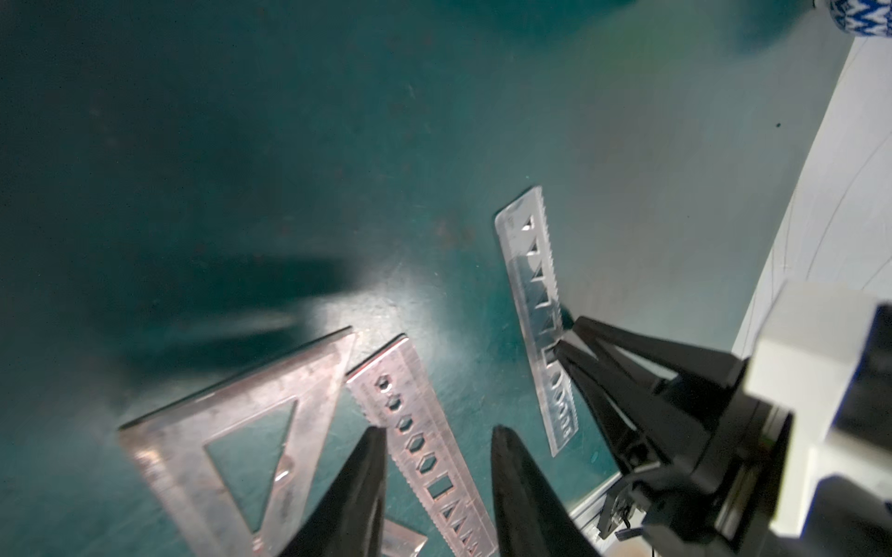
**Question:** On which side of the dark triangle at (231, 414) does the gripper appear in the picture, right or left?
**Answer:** right

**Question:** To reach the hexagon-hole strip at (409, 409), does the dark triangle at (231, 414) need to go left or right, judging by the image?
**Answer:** right

